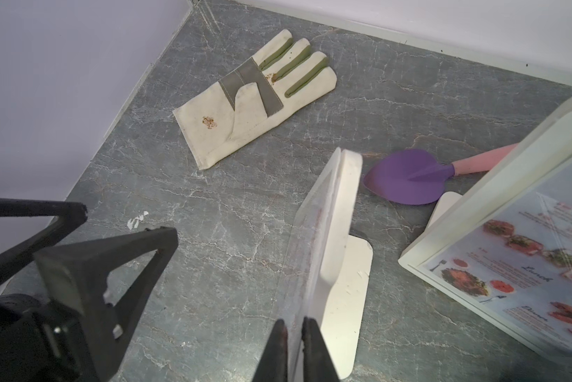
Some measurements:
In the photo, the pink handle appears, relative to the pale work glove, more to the right.
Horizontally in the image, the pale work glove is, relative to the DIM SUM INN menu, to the left.
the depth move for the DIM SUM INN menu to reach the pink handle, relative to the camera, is farther
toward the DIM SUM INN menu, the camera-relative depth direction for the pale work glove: closer
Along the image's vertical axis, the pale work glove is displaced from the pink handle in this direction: up.
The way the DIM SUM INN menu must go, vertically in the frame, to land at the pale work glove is up.
